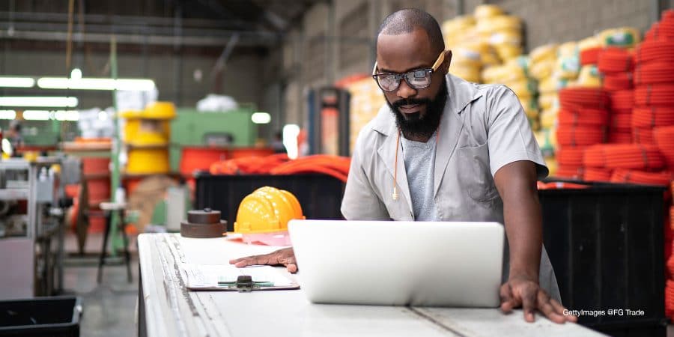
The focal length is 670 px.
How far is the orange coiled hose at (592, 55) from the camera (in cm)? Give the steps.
Endpoints: (579, 53), (599, 53)
Actual size ~ 18.4 cm
Size in the image = 599 - 579 = 20 px
Distance from the camera = focal length * actual size / size in the image = 670 * 18.4 / 20 = 616.4 cm
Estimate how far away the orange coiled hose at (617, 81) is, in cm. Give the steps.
Endpoints: (602, 83), (633, 80)
Actual size ~ 26.7 cm
Size in the image = sqrt((633 - 602)**2 + (83 - 80)**2) = 31 px
Distance from the camera = focal length * actual size / size in the image = 670 * 26.7 / 31 = 577.1 cm
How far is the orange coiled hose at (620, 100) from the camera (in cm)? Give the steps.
Endpoints: (610, 100), (633, 100)
Actual size ~ 20.3 cm
Size in the image = 633 - 610 = 23 px
Distance from the camera = focal length * actual size / size in the image = 670 * 20.3 / 23 = 591.3 cm
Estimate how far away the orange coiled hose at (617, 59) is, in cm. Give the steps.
Endpoints: (597, 61), (633, 61)
Actual size ~ 30.9 cm
Size in the image = 633 - 597 = 36 px
Distance from the camera = focal length * actual size / size in the image = 670 * 30.9 / 36 = 575.1 cm
